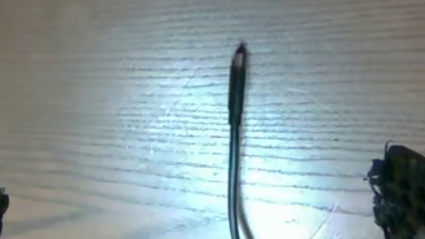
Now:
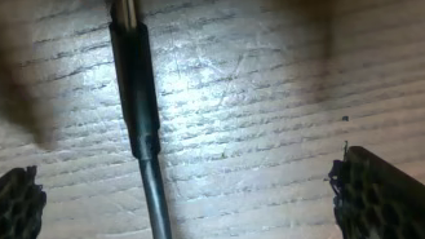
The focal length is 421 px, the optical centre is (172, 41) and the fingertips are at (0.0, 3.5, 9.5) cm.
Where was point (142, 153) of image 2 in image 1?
[233, 134]
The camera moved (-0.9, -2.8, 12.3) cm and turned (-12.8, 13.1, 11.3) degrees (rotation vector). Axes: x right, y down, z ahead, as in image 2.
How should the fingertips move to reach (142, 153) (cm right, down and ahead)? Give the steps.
Match in image 1: (233, 134)
Lens distortion: small
Corrected for the turn = (233, 134) rotated by (12.8, -13.1, -11.3) degrees = (144, 34)
Shift in y = 34 - 153 = -119 px
Pixels from centre = 34 - 41 = -7 px
Depth = (focal length × move down - pixels from centre × move ahead) / shift = (421 × (-2.8) - (-7) × 12.3) / (-119) = (-1178.8 - (-86.1)) / (-119) = -1092.7 / (-119) = 9.2 cm
Right of the camera = (x - centre x) × depth / focal length = (142 - 172) × 9.2 / 421 = -0.7 cm
Down from the camera = (y - centre y) × depth / focal length = (153 - 41) × 9.2 / 421 = 2.4 cm
Offset = (right, down, depth) - fingertips = (-0.7, 2.4, 9.2) - (0.0, 3.5, 9.5) = (-0.7, -1.1, -0.3) cm
Is that point where the fingertips would close? maybe
